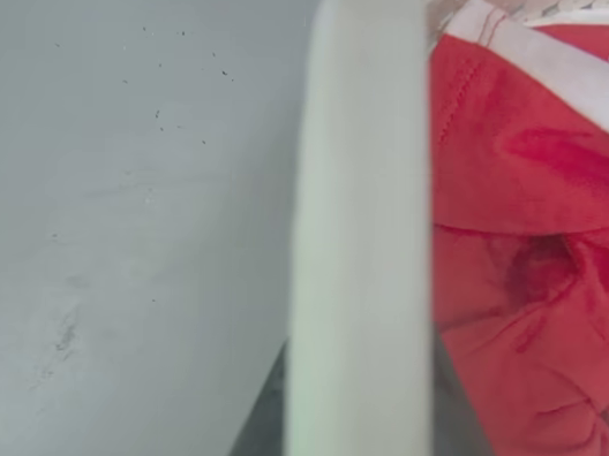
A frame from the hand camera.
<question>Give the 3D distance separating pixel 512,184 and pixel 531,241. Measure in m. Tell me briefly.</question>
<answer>The distance from pixel 512,184 to pixel 531,241 is 0.021 meters.</answer>
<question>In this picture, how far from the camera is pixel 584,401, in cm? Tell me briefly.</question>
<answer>Seen from the camera, pixel 584,401 lies at a depth of 16.0 centimeters.</answer>
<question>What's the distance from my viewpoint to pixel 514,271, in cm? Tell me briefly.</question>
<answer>Measured from the camera, pixel 514,271 is 17.6 centimeters away.</answer>
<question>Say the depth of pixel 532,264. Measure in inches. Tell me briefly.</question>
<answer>Pixel 532,264 sits 6.9 inches from the camera.</answer>
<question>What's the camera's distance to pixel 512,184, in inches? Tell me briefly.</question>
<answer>The depth of pixel 512,184 is 6.6 inches.</answer>
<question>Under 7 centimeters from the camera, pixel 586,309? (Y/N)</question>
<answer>N.</answer>
